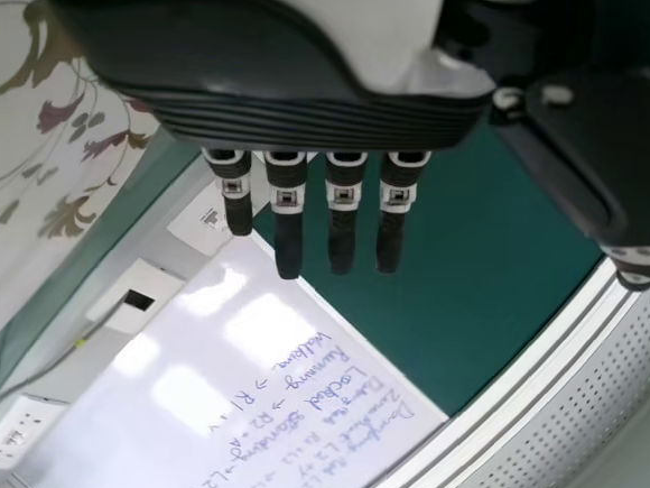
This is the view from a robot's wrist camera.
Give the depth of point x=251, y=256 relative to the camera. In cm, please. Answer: 60.6
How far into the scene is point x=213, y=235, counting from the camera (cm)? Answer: 56.4
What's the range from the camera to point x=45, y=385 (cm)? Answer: 50.4
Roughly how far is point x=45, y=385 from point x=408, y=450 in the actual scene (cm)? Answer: 57.1
